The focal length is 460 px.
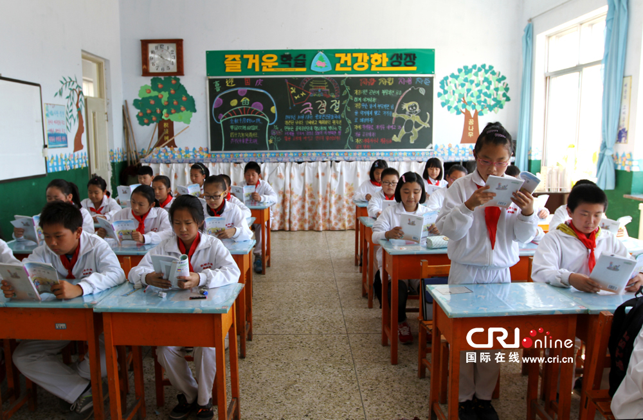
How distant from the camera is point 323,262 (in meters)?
5.33

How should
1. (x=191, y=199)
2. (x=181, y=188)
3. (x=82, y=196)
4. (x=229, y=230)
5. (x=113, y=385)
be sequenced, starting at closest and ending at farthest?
(x=113, y=385), (x=191, y=199), (x=229, y=230), (x=181, y=188), (x=82, y=196)

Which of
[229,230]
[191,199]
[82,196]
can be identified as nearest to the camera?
[191,199]

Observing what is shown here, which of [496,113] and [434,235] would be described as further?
[496,113]

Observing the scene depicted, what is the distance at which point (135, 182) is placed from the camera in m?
6.82

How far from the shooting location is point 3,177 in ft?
13.6

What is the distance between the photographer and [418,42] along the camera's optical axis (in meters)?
6.93

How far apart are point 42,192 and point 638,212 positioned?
6.14 m

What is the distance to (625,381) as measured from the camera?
1.57m

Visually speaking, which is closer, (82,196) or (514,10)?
(82,196)

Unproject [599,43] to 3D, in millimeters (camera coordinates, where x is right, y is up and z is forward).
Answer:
(3293, 1976, 5406)

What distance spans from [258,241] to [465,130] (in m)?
3.88

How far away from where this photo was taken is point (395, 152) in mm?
7121

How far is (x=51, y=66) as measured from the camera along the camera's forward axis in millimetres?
4977

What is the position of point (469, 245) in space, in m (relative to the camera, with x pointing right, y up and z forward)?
(0.70, -0.17, 2.16)

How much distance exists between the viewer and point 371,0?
688 cm

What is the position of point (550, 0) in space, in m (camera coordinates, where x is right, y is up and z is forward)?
(3.07, 2.82, 6.13)

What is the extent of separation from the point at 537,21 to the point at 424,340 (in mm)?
5723

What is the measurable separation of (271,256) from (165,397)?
321cm

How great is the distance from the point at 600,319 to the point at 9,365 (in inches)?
108

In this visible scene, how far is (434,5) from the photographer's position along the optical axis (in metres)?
6.89

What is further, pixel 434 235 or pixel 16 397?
pixel 434 235

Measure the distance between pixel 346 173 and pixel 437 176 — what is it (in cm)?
201
